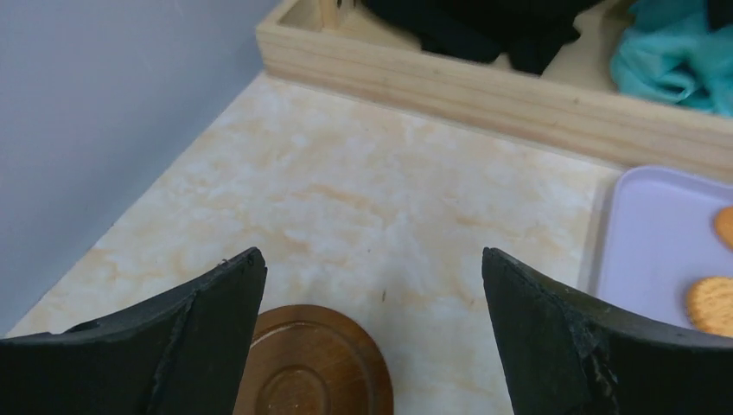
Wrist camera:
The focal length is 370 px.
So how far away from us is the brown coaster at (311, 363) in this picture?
21.2 cm.
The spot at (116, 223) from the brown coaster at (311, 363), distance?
19.3 cm.
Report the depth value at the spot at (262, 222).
27.9 cm.
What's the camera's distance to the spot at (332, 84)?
35.1 cm.
